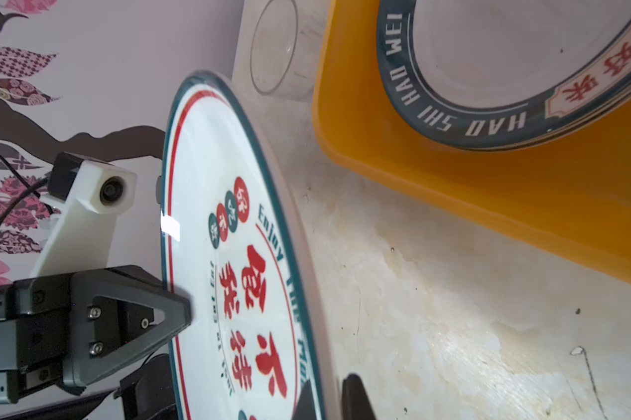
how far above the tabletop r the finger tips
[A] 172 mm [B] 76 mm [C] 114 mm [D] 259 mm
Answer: [A]
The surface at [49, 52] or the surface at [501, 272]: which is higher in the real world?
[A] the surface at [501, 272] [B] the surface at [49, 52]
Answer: [B]
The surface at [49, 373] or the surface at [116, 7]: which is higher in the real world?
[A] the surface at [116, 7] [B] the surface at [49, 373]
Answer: [B]
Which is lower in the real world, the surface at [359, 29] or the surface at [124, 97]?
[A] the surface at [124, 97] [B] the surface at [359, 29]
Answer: [B]
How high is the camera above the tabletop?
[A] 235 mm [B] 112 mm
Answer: [A]
